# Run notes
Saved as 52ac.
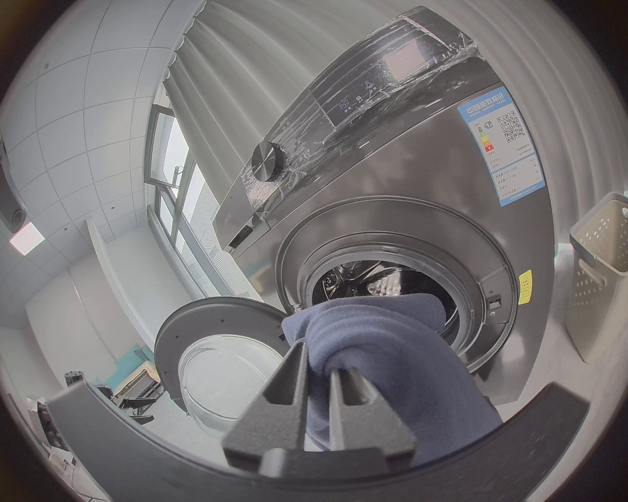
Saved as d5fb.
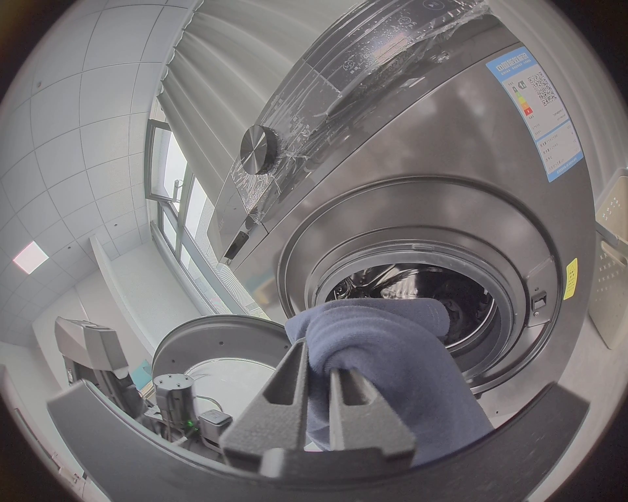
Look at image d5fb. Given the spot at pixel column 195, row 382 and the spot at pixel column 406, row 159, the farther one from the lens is the spot at pixel column 195, row 382.
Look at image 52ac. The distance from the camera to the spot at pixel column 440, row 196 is 152 millimeters.
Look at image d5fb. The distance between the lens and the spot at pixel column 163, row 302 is 2729 millimeters.
